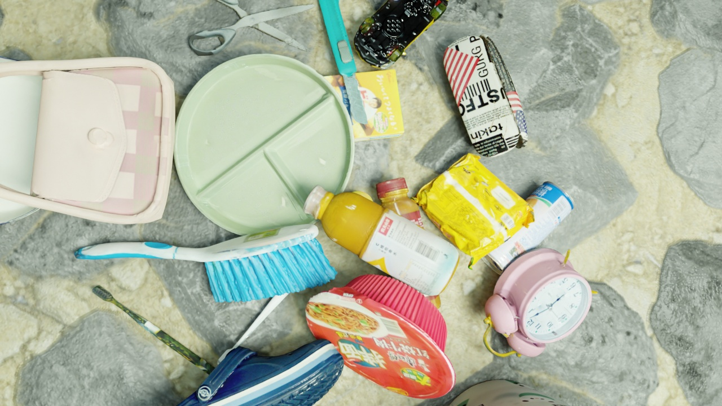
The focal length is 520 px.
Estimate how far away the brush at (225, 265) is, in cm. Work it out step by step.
Edges: (75, 257), (317, 234)
True span parallel to the image plane: about 30.1 cm
Span in the image = sqrt((317 - 75)^2 + (257 - 234)^2) = 243 px
Distance = focal length * true span / span in the image = 520 * 30.1 / 243 = 64.4 cm
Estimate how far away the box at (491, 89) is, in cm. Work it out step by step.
Edges: (463, 36), (506, 152)
True span parallel to the image plane: about 16.6 cm
Span in the image = sqrt((506 - 463)^2 + (152 - 36)^2) = 124 px
Distance = focal length * true span / span in the image = 520 * 16.6 / 124 = 69.6 cm
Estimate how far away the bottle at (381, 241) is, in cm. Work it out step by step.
Edges: (308, 195), (452, 277)
True span parallel to the image plane: about 19.5 cm
Span in the image = sqrt((452 - 308)^2 + (277 - 195)^2) = 166 px
Distance = focal length * true span / span in the image = 520 * 19.5 / 166 = 61.1 cm
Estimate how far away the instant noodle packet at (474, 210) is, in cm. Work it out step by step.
Edges: (444, 171), (504, 242)
True span parallel to the image plane: about 12.1 cm
Span in the image = sqrt((504 - 444)^2 + (242 - 171)^2) = 93 px
Distance = focal length * true span / span in the image = 520 * 12.1 / 93 = 67.7 cm
